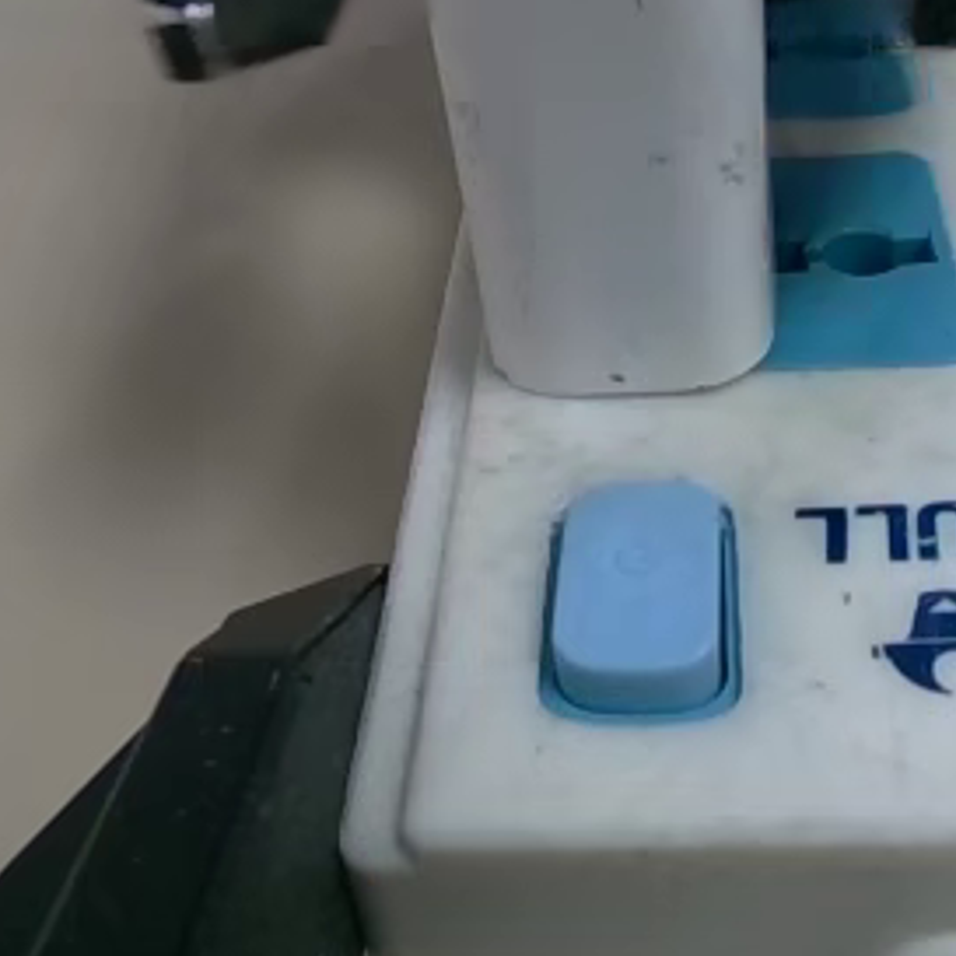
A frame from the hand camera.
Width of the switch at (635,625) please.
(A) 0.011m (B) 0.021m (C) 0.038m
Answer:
A
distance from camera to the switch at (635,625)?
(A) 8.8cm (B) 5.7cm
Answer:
A
